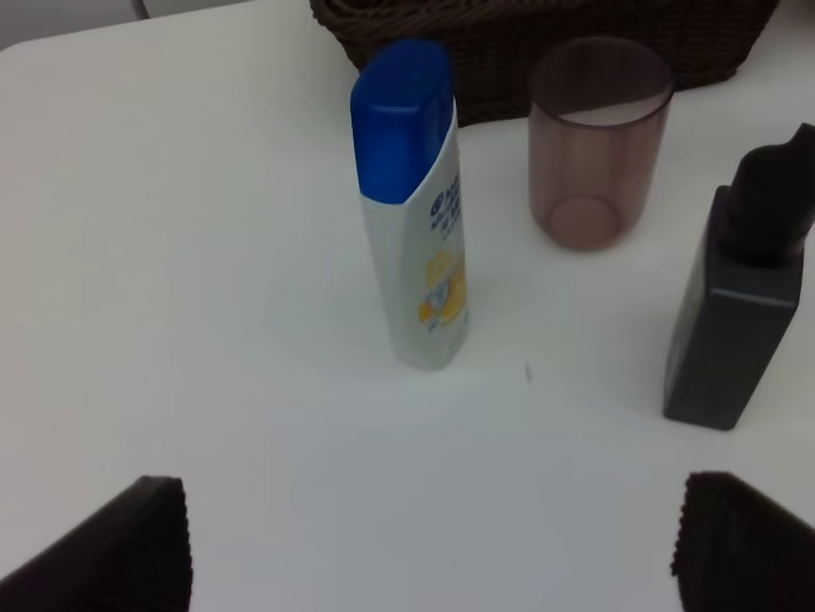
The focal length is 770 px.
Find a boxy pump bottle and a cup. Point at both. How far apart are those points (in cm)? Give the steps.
Boxy pump bottle: at (746, 306), depth ~ 29.5 cm
Cup: at (596, 140), depth ~ 37.0 cm
Offset in the image plane ~ 8.7 cm
Depth offset = 37.0 - 29.5 = 7.5 cm
Straight-line distance = sqrt(offset in the image plane**2 + depth offset**2) = sqrt(8.7**2 + 7.5**2) = 11.5 cm
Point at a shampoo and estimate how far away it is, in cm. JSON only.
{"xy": [414, 211], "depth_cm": 31.1}
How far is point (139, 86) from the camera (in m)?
0.57
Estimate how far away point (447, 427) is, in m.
0.39
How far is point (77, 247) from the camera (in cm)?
48.5
